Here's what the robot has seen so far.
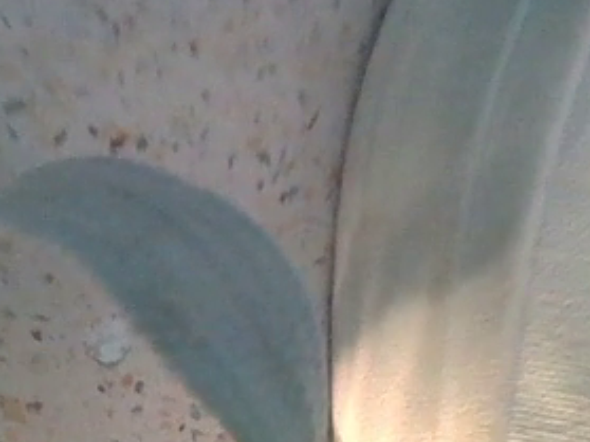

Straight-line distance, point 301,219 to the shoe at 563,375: 5.2 cm.
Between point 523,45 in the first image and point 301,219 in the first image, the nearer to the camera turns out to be point 523,45 in the first image.
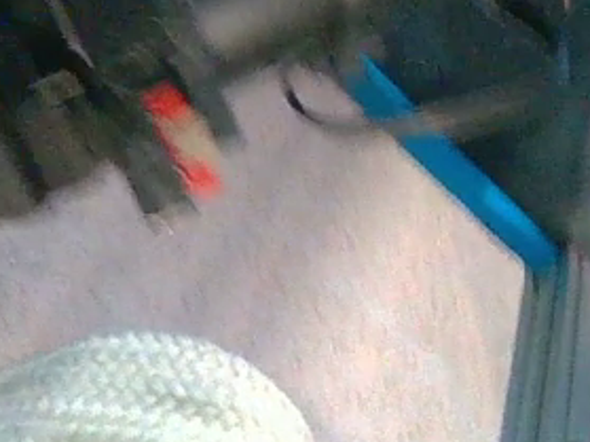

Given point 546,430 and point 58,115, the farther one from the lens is point 546,430.
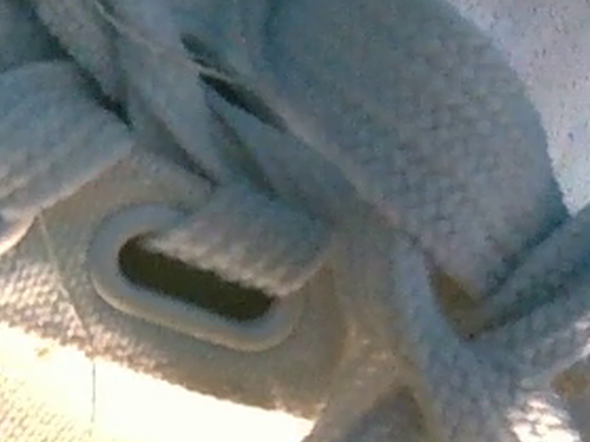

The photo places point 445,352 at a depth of 7.6 cm.
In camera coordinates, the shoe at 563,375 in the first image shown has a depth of 12.4 cm.
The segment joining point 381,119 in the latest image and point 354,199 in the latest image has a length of 1.3 cm.
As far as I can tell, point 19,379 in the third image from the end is 13.0 cm from the camera.
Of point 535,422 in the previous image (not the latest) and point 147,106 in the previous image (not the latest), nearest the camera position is point 147,106 in the previous image (not the latest).
